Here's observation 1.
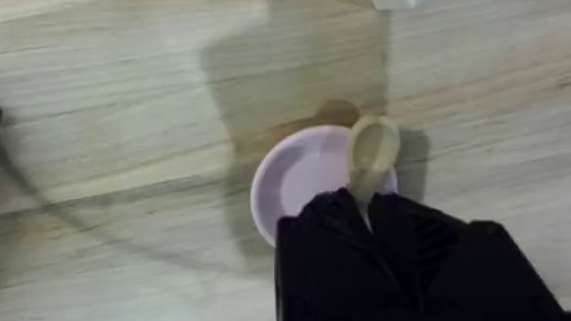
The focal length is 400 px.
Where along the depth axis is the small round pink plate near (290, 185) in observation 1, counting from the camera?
About 0.212 m.
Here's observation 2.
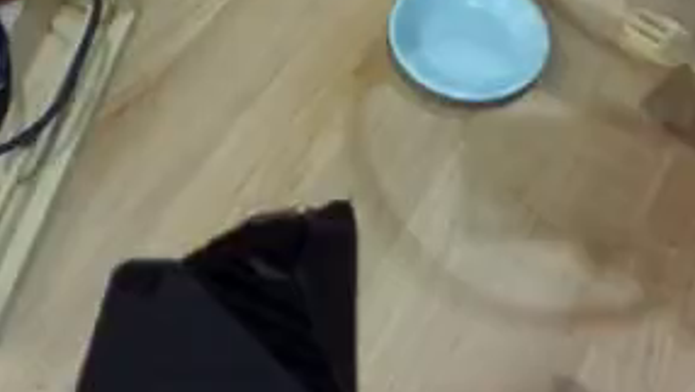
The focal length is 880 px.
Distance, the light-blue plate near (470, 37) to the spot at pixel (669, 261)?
About 0.143 m.
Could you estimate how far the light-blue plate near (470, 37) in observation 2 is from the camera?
About 0.438 m.
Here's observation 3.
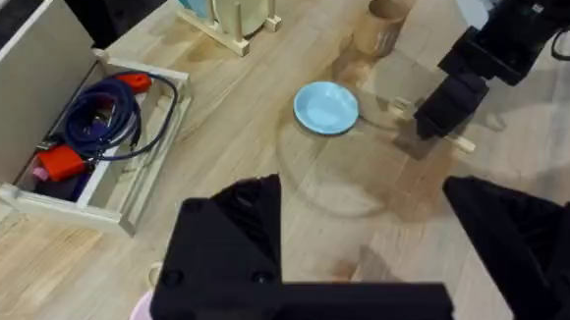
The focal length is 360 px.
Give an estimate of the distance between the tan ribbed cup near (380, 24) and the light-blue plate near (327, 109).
About 0.130 m.
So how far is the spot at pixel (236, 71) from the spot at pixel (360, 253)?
About 0.275 m.
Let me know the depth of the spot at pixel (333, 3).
About 0.553 m.
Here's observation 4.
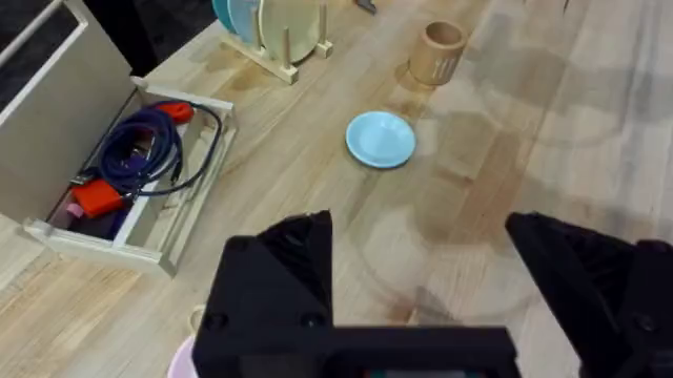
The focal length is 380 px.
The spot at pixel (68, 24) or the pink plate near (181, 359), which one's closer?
The pink plate near (181, 359).
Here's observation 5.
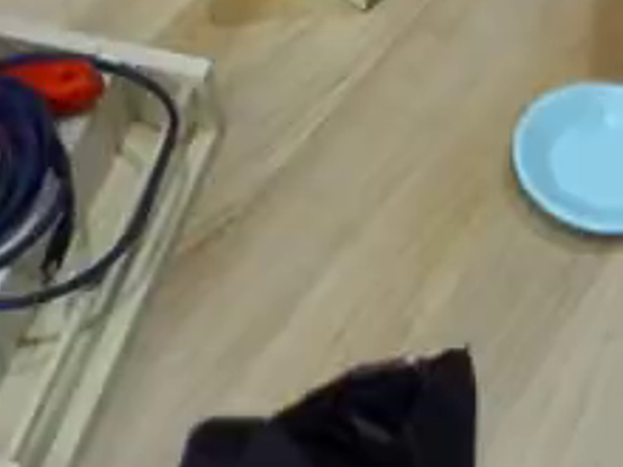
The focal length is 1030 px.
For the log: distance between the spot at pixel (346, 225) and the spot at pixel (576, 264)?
About 0.095 m.
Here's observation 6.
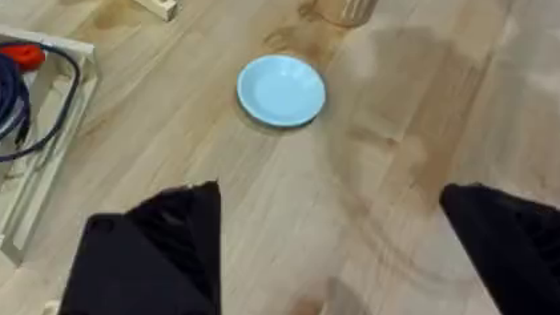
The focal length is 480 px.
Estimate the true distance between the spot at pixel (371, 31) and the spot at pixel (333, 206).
About 0.209 m.
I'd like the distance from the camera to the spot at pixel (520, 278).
About 0.139 m.
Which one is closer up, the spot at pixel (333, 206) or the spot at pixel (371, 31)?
The spot at pixel (333, 206).
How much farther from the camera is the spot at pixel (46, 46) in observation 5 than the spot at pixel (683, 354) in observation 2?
0.063 m.
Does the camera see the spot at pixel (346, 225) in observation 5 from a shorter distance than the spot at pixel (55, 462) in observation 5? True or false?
False.
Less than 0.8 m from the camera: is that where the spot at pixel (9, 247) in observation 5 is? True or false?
True.
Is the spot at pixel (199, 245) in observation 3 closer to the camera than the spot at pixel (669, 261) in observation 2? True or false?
True.
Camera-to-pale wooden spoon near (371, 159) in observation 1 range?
About 0.205 m.
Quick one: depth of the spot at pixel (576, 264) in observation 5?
About 0.406 m.
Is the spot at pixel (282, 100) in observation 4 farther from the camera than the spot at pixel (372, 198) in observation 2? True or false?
True.
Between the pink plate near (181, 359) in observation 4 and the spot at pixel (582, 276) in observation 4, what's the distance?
About 0.291 m.
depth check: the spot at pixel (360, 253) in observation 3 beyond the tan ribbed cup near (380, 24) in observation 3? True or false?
False.
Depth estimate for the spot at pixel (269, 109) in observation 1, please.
About 0.205 m.
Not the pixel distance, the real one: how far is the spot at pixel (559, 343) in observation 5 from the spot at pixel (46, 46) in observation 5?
About 0.232 m.
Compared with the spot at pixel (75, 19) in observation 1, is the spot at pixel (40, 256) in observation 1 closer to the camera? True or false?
False.
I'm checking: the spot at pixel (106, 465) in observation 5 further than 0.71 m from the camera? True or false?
False.
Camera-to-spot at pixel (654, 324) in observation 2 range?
About 0.375 m.
